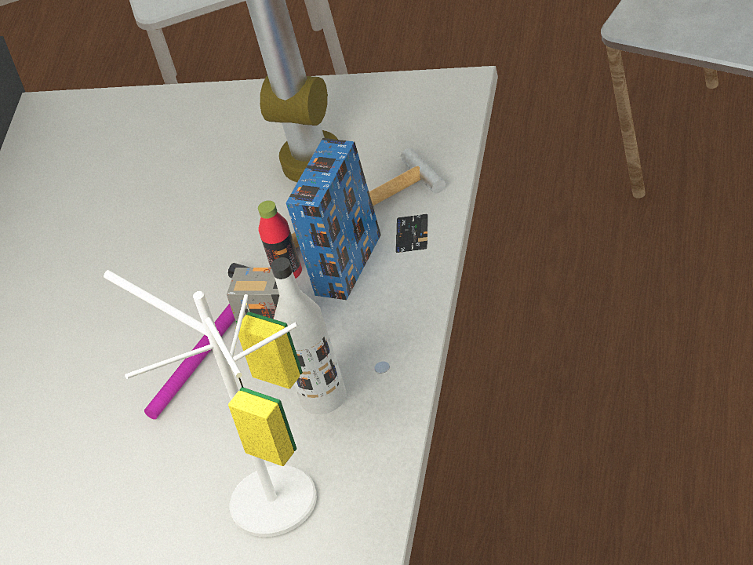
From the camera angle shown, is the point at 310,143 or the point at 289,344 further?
the point at 310,143

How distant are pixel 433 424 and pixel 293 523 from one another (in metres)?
0.29

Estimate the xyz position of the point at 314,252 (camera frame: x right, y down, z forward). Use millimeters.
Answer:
(-102, -50, 3997)

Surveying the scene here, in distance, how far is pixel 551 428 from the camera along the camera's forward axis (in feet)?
16.15

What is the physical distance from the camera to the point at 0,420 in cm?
402.5

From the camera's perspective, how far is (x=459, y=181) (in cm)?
420.9

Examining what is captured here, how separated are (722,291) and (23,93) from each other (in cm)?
151.5

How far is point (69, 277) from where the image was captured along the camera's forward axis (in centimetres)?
424.0

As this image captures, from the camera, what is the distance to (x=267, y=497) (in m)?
3.75

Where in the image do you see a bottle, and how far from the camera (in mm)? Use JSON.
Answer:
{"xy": [277, 236], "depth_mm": 4047}

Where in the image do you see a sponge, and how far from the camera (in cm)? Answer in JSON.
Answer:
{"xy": [262, 426], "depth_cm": 336.5}

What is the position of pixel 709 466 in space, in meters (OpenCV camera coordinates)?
(0.651, 0.360, 4.769)

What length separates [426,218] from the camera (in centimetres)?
415.8

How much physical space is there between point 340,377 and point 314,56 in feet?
7.18

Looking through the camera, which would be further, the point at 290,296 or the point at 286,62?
the point at 286,62

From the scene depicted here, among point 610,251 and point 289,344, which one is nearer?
point 289,344

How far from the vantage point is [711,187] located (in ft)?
17.48

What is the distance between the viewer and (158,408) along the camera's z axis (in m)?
3.94

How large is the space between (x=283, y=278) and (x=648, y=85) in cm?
209.9
